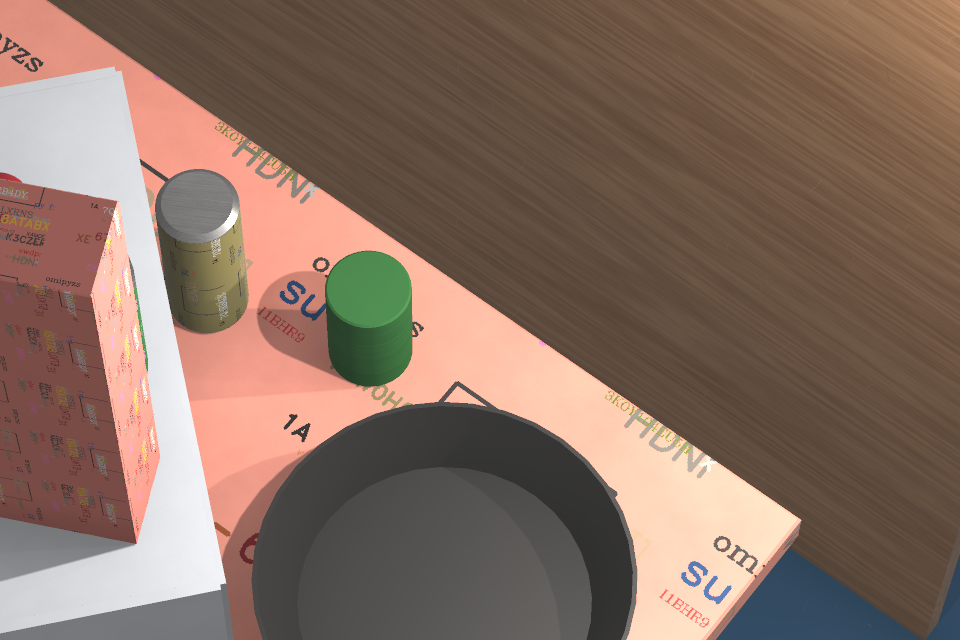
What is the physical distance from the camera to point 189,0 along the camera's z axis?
315.3 centimetres

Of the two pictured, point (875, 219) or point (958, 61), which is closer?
point (958, 61)

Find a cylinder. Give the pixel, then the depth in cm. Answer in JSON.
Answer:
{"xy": [369, 318], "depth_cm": 237.0}

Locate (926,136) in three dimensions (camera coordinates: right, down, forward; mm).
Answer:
(299, -123, 2520)

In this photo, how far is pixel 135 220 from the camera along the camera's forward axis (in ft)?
7.09

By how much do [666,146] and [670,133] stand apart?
0.072ft

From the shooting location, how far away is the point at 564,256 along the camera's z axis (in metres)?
3.05

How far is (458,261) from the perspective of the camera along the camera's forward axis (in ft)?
10.50

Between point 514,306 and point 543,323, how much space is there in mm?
31

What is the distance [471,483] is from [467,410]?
51mm

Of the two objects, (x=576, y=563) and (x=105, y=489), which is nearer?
(x=105, y=489)

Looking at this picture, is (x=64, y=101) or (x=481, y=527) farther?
(x=481, y=527)

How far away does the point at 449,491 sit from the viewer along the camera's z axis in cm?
240.9

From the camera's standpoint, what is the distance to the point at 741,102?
8.706 feet

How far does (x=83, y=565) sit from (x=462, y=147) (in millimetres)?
1012

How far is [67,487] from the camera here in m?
2.02

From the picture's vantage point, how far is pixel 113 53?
255.7cm

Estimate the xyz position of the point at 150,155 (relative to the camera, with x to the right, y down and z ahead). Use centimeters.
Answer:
(-22.1, -11.0, 252.2)
